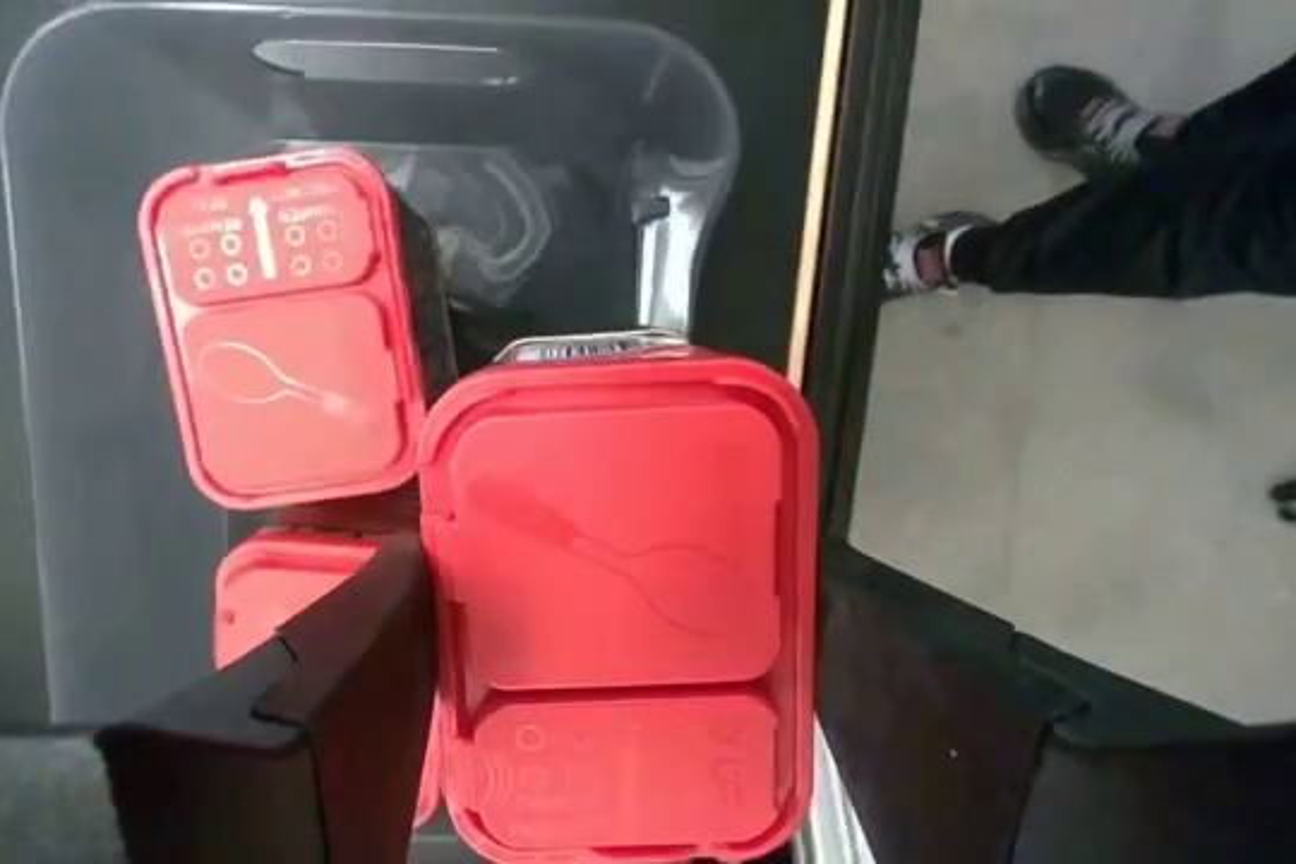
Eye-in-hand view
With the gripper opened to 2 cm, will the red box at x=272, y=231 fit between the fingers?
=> No
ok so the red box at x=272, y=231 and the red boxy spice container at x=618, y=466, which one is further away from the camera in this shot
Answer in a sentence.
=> Seen from the camera, of the red box at x=272, y=231 and the red boxy spice container at x=618, y=466 the further one is the red box.
